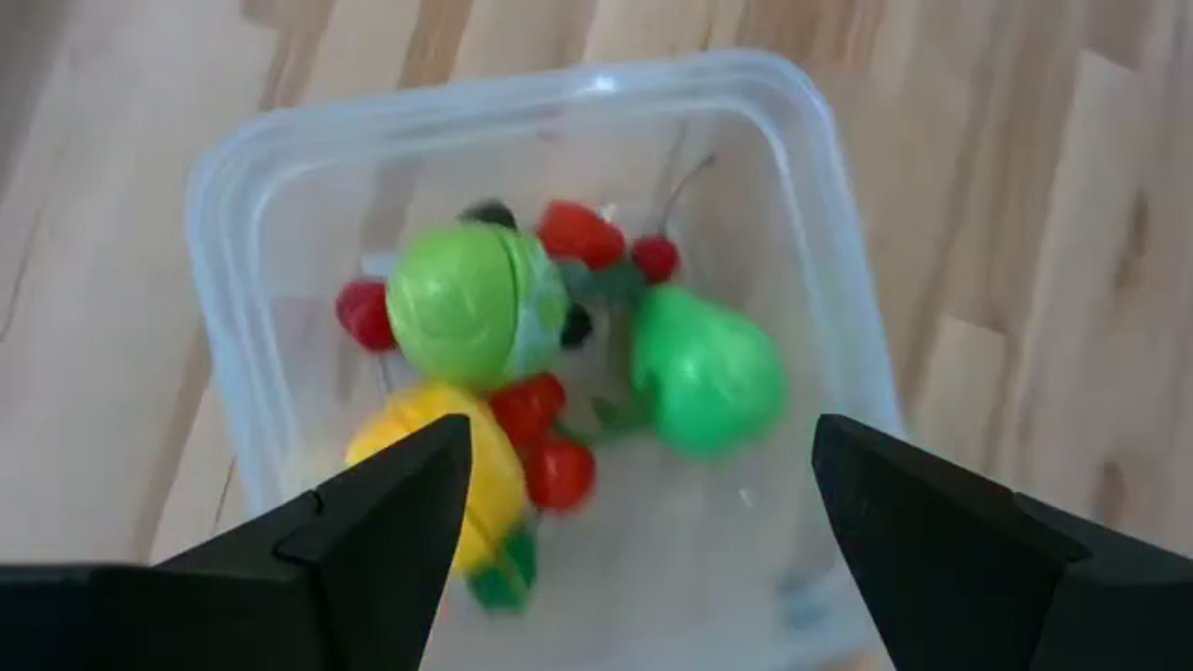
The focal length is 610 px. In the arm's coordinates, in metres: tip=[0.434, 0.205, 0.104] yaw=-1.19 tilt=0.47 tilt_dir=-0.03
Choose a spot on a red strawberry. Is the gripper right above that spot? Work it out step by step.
Red strawberry: pixel (578, 235)
Going straight down, the gripper lands at: (571, 418)
Offset right in the image: about -0.001 m
Offset up in the image: about 0.060 m
Image right, in the arm's axes = (cos(yaw), sin(yaw)) = (cos(-1.19), sin(-1.19)) = (0.372, -0.928)
Image up, in the arm's axes = (-sin(yaw), cos(yaw)) = (0.928, 0.372)
Move = offset right * image right + offset up * image up = -0.001 * (0.372, -0.928) + 0.060 * (0.928, 0.372) = (0.055, 0.023) m
New position = tip + move = (0.434, 0.205) + (0.055, 0.023) = (0.489, 0.228) m
Distance to move = sqrt(0.055^2 + 0.023^2) = 0.060 m
Lined up (within 0.02 m)? 0.060 >= 0.02, so no
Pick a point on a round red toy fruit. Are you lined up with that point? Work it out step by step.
Round red toy fruit: pixel (562, 465)
Going straight down, the gripper lands at: (571, 418)
Offset right in the image: about -0.007 m
Offset up in the image: about -0.014 m
Image right, in the arm's axes = (cos(yaw), sin(yaw)) = (cos(-1.19), sin(-1.19)) = (0.372, -0.928)
Image up, in the arm's axes = (-sin(yaw), cos(yaw)) = (0.928, 0.372)
Move = offset right * image right + offset up * image up = -0.007 * (0.372, -0.928) + (-0.014) * (0.928, 0.372) = (-0.016, 0.001) m
New position = tip + move = (0.434, 0.205) + (-0.016, 0.001) = (0.418, 0.206) m
Distance to move = sqrt((-0.016)^2 + 0.001^2) = 0.016 m
Lined up (within 0.02 m)? 0.016 < 0.02, so yes
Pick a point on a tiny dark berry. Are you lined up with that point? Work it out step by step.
Tiny dark berry: pixel (578, 327)
Going straight down, the gripper lands at: (571, 418)
Offset right in the image: about 0.001 m
Offset up in the image: about 0.031 m
Image right, in the arm's axes = (cos(yaw), sin(yaw)) = (cos(-1.19), sin(-1.19)) = (0.372, -0.928)
Image up, in the arm's axes = (-sin(yaw), cos(yaw)) = (0.928, 0.372)
Move = offset right * image right + offset up * image up = 0.001 * (0.372, -0.928) + 0.031 * (0.928, 0.372) = (0.029, 0.011) m
New position = tip + move = (0.434, 0.205) + (0.029, 0.011) = (0.463, 0.216) m
Distance to move = sqrt(0.029^2 + 0.011^2) = 0.031 m
Lined up (within 0.02 m)? 0.031 >= 0.02, so no
